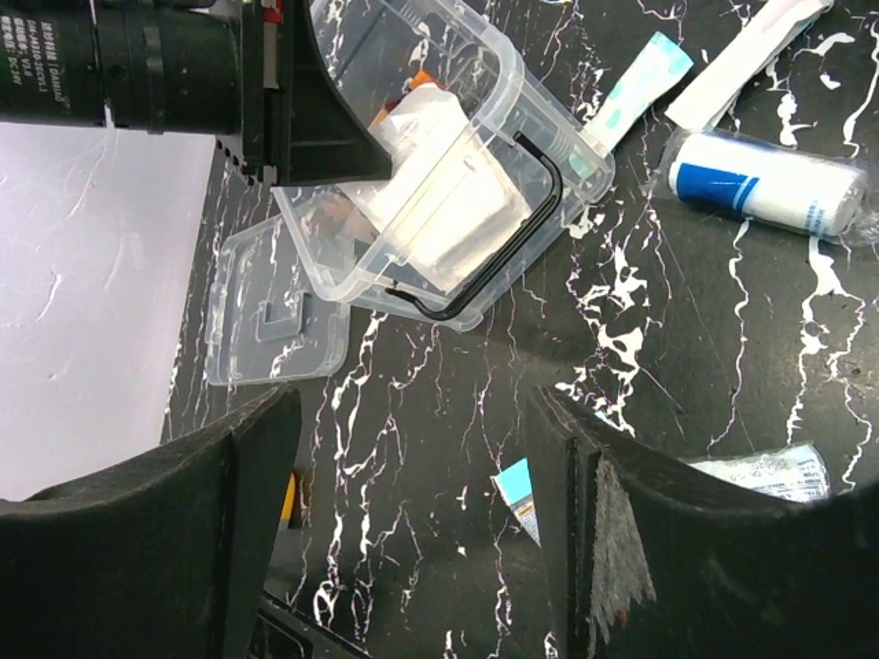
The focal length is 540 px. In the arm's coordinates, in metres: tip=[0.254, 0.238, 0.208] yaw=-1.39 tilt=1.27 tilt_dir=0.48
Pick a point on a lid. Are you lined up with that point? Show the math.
Lid: pixel (269, 330)
Spot straight below the gripper: (667, 435)
Error right in the picture ≈ -0.389 m
Error up in the picture ≈ 0.131 m
Picture right, in the arm's axes = (cos(yaw), sin(yaw)) = (cos(-1.39), sin(-1.39)) = (0.180, -0.984)
Picture up, in the arm's axes = (-sin(yaw), cos(yaw)) = (0.984, 0.180)
Move = error right × picture right + error up × picture up = -0.389 × (0.180, -0.984) + 0.131 × (0.984, 0.180) = (0.059, 0.406) m
Target = tip + move = (0.254, 0.238) + (0.059, 0.406) = (0.313, 0.644) m
Length of the move = √(0.059² + 0.406²) = 0.410 m
Lined up (within 0.02 m)? 0.410 ≥ 0.02, so no
